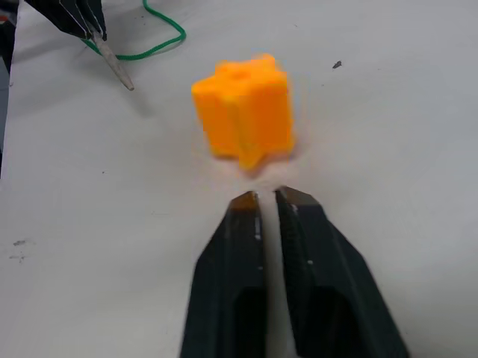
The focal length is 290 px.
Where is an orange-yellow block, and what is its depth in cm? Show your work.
Location: (243, 107)
Endpoints: (235, 63), (254, 167)
Span in pixels = √((254 - 235)² + (167 - 63)²) = 106 px
Real span ≈ 3.7 cm
Distance from the camera = focal length × real span / span in pixels = 290 × 3.7 / 106 = 10.1 cm
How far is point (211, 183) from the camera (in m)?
0.11
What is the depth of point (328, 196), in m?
0.10
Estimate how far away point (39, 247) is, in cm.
10.3
